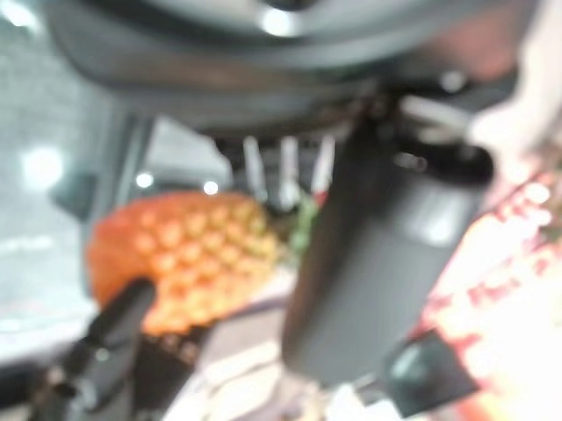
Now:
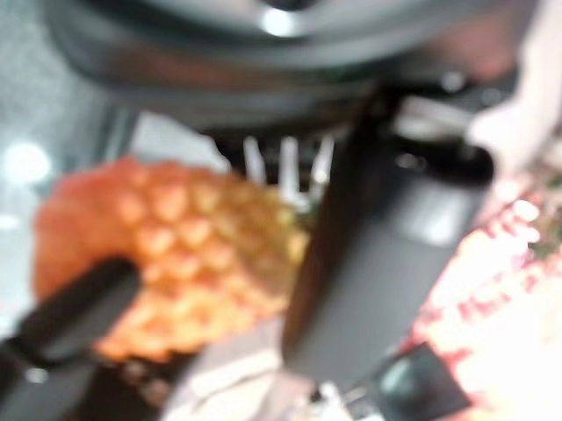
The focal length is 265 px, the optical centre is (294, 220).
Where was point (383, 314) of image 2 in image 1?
on the gripper
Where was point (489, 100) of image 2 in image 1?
on the gripper
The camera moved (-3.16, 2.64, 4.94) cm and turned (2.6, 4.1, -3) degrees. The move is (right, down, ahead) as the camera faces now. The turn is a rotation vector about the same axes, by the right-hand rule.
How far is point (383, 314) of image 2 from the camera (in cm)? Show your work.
Same point in image 1: it moves with the camera, so can't triangulate
Depth by eye ~ 7.2 cm
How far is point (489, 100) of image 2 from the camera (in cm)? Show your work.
Same point in image 1: it moves with the camera, so can't triangulate
Depth by eye ~ 4.8 cm
